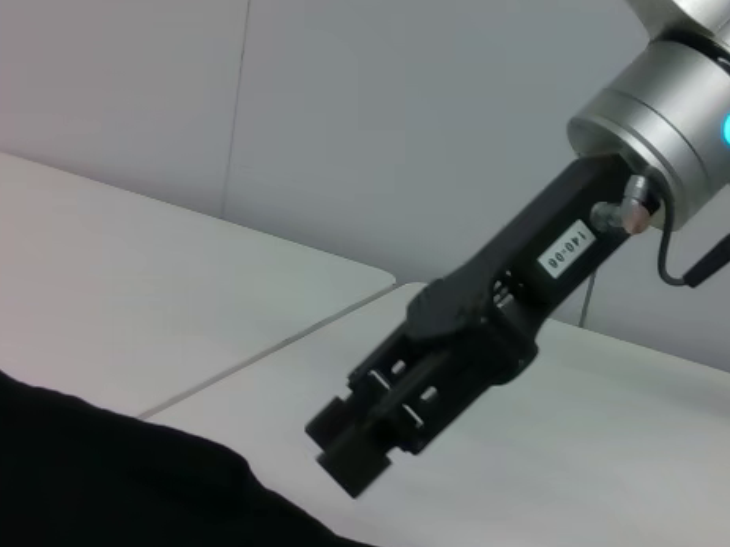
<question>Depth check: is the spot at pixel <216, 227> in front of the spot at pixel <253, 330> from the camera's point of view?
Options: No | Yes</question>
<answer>No</answer>
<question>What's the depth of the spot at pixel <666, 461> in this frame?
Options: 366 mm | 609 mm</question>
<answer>609 mm</answer>
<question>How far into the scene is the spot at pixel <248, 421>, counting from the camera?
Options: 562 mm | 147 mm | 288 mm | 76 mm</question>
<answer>562 mm</answer>
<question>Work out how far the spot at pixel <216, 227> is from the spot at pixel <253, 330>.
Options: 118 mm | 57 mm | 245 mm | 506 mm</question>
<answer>245 mm</answer>
